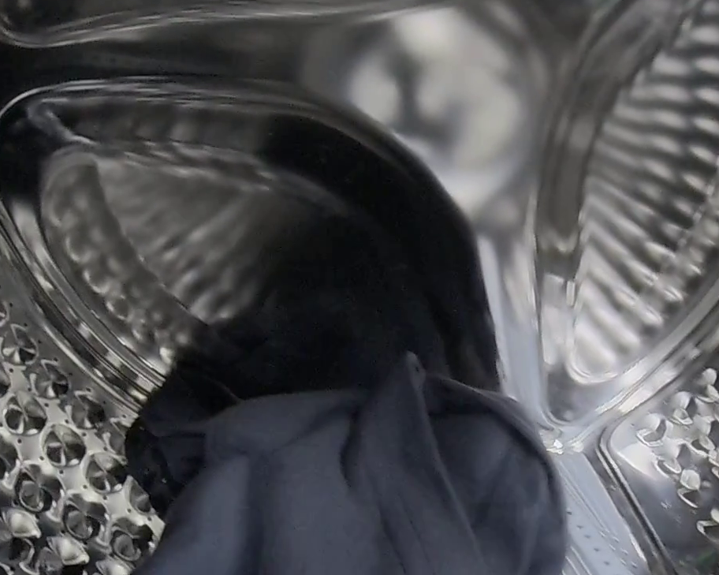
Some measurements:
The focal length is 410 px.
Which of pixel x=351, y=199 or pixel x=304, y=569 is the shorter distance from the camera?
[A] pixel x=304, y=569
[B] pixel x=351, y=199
A

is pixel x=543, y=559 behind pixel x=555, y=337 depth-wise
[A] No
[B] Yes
A

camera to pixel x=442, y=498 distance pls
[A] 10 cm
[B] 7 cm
A

